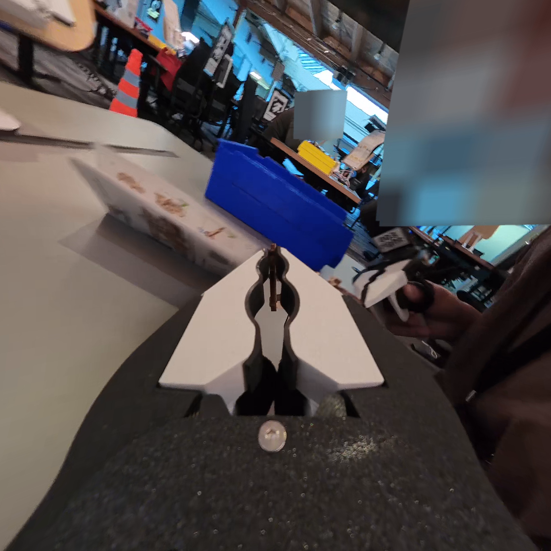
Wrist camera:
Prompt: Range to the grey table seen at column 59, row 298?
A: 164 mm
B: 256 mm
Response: A

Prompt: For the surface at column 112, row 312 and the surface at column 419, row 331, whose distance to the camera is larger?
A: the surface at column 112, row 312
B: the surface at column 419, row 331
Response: B

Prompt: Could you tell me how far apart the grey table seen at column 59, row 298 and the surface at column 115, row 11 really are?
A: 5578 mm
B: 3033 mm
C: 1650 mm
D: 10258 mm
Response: B

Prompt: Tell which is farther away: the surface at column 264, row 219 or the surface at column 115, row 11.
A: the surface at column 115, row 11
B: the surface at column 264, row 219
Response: A

